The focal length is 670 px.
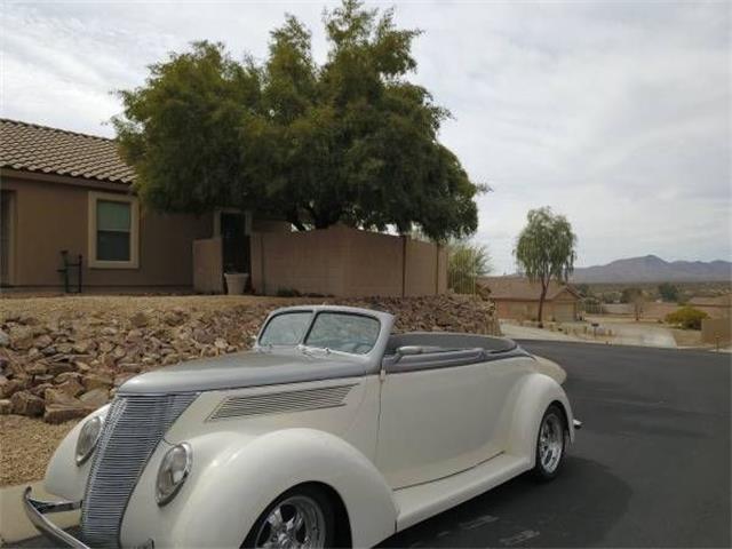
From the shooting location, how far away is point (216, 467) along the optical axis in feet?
11.5

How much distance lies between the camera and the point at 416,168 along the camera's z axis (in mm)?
13562

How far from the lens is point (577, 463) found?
668cm

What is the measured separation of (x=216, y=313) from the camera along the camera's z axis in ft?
37.9

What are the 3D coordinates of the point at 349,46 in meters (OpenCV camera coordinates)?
(-0.35, -4.82, 14.17)

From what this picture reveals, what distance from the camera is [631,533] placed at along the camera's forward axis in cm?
477

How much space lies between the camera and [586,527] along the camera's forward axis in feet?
16.0

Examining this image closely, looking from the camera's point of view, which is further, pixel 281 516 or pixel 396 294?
pixel 396 294

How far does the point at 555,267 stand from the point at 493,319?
28.5 meters

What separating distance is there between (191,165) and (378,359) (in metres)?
10.3

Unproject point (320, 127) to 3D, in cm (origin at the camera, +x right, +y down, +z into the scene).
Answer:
(-88, -285, 1299)

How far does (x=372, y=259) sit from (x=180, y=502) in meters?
12.7

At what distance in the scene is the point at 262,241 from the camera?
16359 millimetres

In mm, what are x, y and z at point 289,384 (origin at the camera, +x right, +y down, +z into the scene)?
(-465, 675, 4102)

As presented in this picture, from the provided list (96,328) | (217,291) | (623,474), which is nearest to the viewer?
(623,474)

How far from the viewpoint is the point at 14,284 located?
48.3 feet

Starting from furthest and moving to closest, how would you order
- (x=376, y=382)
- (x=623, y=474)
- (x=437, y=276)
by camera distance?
(x=437, y=276), (x=623, y=474), (x=376, y=382)

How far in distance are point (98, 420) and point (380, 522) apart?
194 cm

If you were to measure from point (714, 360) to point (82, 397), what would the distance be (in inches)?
736

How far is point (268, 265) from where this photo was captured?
1608cm

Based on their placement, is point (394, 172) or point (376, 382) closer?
point (376, 382)

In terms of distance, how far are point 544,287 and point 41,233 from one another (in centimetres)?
3977

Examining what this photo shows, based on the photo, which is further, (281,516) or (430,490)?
(430,490)
